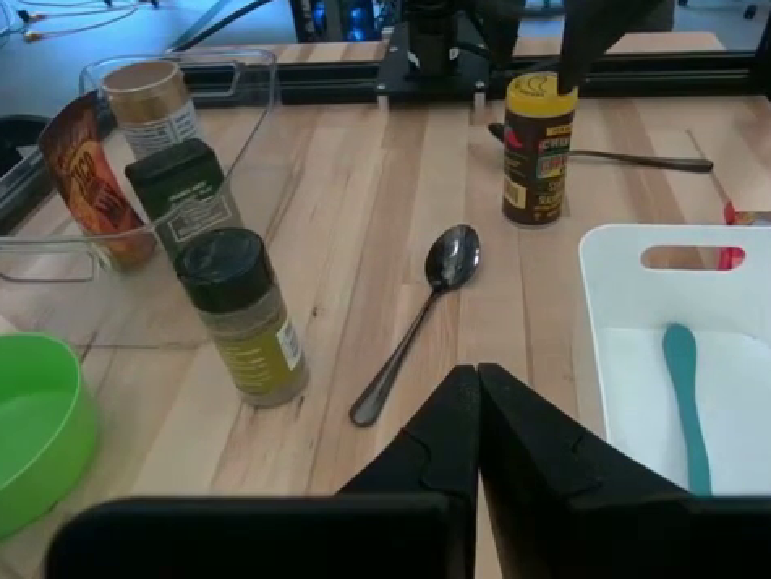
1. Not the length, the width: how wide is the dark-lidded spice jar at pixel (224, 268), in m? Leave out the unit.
0.040
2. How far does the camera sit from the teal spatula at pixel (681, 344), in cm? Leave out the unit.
32.5
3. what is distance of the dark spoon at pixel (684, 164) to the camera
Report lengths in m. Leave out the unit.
0.475
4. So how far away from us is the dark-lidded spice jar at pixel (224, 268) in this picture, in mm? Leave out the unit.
251
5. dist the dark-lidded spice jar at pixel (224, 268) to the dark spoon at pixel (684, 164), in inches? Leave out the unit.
16.2
